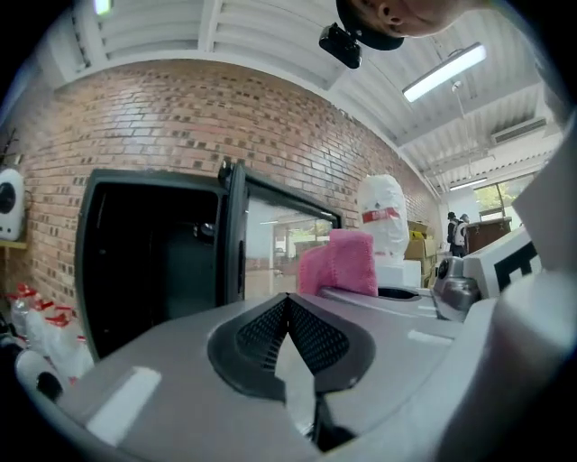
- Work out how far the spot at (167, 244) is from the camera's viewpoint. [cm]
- 42.3 centimetres
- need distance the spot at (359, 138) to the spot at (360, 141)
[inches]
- 1.5 inches
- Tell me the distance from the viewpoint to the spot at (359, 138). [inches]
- 48.0 inches
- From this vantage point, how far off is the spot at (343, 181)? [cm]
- 96.1 centimetres
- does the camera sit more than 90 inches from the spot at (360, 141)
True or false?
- false
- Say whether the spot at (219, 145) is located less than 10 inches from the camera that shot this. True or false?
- false
